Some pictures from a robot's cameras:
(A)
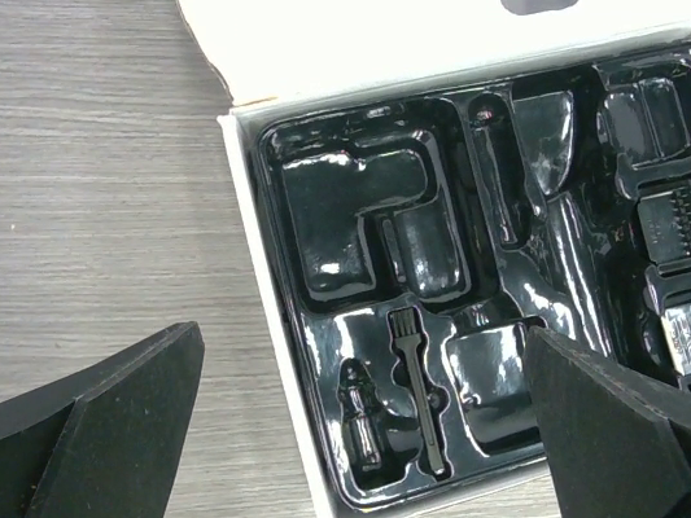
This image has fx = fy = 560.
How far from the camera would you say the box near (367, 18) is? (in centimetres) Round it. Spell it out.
Twenty-seven centimetres
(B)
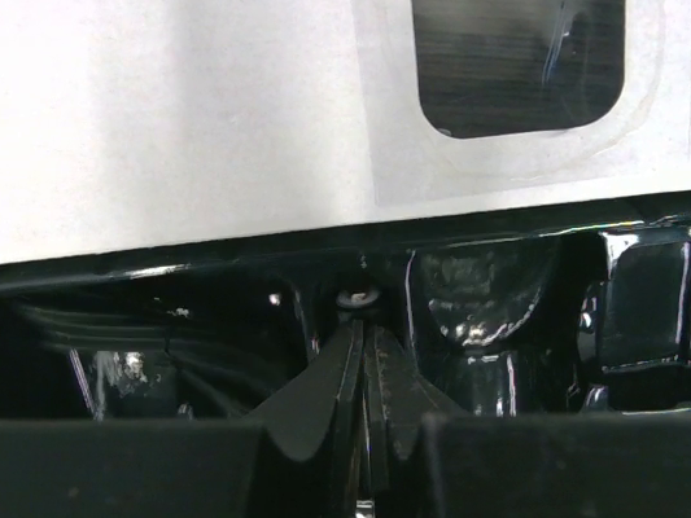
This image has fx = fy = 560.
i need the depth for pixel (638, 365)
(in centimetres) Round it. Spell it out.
Sixteen centimetres
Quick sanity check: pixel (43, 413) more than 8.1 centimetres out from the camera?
Yep
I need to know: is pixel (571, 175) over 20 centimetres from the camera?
Nope
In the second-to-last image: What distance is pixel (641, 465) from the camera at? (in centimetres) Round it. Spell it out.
Eight centimetres
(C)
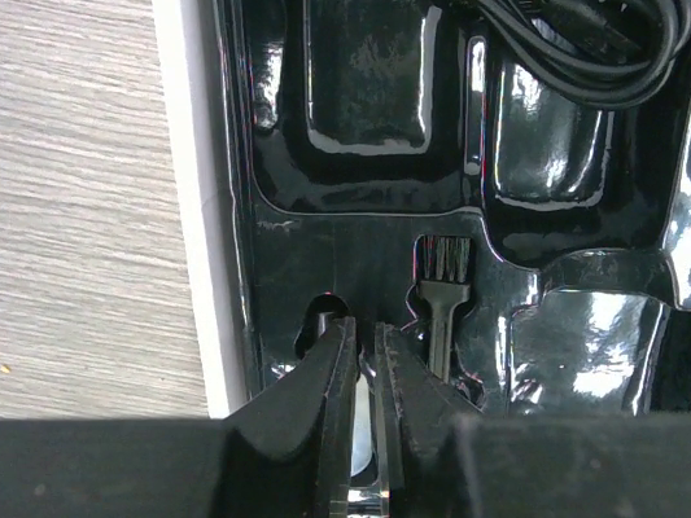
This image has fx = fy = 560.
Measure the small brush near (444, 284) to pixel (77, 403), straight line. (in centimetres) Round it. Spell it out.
Seventeen centimetres
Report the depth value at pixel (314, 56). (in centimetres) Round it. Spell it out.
Fifteen centimetres
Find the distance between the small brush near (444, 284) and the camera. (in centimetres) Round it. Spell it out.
Fourteen centimetres
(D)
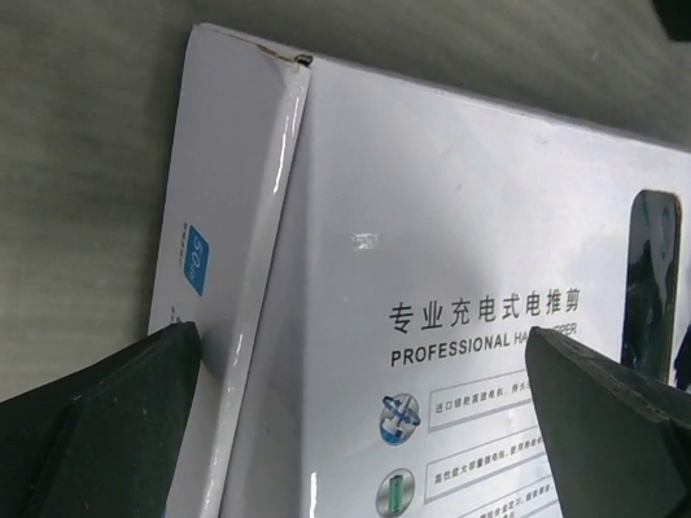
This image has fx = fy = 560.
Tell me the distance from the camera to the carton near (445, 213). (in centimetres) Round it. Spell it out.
Fourteen centimetres
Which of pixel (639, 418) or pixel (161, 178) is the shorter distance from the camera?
Pixel (639, 418)
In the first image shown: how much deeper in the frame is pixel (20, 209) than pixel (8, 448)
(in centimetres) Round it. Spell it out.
Twenty-four centimetres
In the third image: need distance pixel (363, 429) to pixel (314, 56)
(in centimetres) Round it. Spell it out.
Ten centimetres
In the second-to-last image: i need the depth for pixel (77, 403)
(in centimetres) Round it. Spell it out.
Twenty-four centimetres
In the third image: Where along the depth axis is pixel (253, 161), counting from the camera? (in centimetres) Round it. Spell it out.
Fourteen centimetres
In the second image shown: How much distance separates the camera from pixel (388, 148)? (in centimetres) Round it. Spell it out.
Twelve centimetres
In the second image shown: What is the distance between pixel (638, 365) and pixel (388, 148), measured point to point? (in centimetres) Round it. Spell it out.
Eleven centimetres
